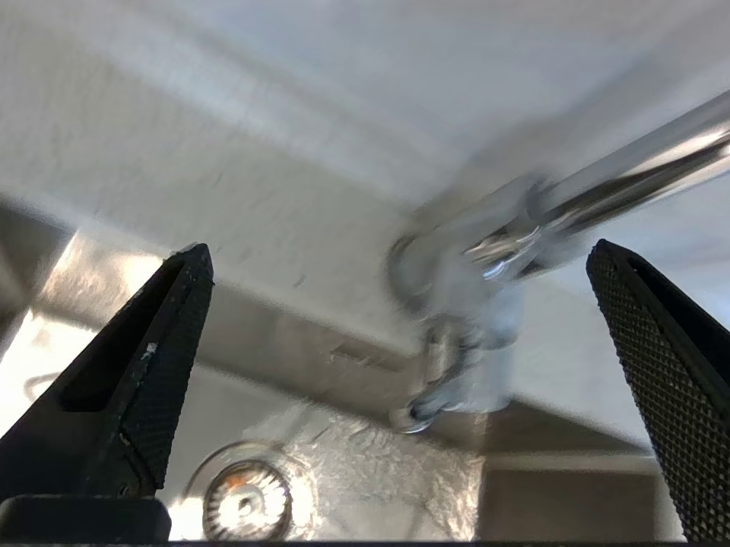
The distance from the camera to point <49, 254> is 28.2 centimetres.
When point <263, 55> and point <684, 373> are compared by camera distance, the farther is point <263, 55>.
Of point <558, 352> and point <422, 27>, the lower depth value goes to point <422, 27>.
Point <479, 248> sits 22.8 centimetres from the camera.
Point <99, 169> sits 24.7 centimetres from the camera.
Point <684, 373> and point <479, 248> sit about 14.8 centimetres from each other.
The Euclidean distance from point <558, 352> to point <263, 55> measures 27.8 centimetres.
